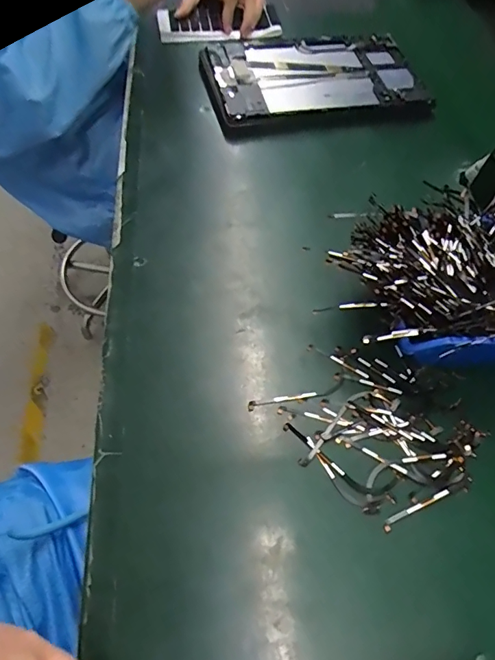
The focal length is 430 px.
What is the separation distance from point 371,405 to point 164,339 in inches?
6.78

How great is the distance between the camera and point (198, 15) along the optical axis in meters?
0.662

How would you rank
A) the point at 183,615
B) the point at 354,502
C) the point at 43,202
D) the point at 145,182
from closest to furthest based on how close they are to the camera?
the point at 183,615 < the point at 354,502 < the point at 145,182 < the point at 43,202

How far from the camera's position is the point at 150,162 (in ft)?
1.549

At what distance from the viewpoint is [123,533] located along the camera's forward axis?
27.5 centimetres

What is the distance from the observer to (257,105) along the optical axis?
19.64 inches

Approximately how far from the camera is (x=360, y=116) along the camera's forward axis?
19.66 inches

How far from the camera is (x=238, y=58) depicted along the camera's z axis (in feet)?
1.828

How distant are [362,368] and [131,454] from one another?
7.22 inches

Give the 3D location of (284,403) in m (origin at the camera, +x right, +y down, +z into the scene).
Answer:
(0.027, 0.054, 0.320)

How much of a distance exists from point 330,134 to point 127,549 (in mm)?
458

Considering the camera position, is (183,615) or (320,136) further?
(320,136)

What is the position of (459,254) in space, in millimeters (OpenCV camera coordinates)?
(154, -55, 316)

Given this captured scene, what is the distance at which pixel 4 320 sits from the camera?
1078 mm

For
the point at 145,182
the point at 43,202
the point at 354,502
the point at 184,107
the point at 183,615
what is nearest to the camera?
the point at 183,615

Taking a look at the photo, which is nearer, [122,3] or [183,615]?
[183,615]

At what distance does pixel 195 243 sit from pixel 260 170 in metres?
0.120

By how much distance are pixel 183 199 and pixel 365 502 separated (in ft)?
1.074

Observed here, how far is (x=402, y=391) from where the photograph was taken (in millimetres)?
332

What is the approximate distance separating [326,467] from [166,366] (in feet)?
0.479

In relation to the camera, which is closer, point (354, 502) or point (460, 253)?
point (354, 502)

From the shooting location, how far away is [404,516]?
0.936 ft

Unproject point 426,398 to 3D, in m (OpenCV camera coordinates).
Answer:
(0.137, 0.053, 0.330)
